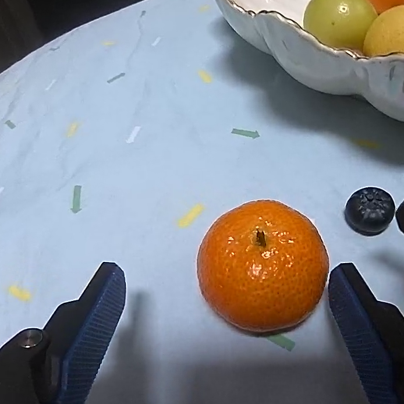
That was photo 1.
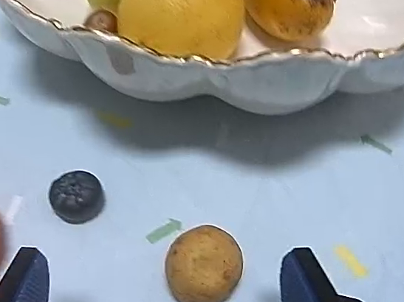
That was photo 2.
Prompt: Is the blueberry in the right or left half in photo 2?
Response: Left

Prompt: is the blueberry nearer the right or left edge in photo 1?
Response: Right

